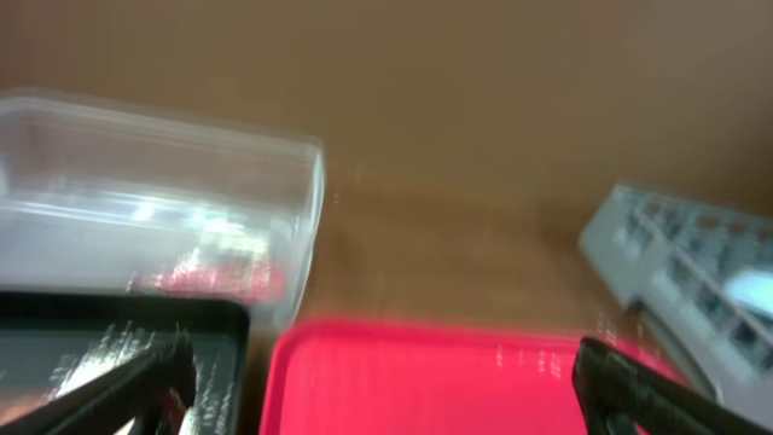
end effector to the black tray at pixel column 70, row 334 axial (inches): 6
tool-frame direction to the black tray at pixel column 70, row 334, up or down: down
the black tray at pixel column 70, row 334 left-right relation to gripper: left
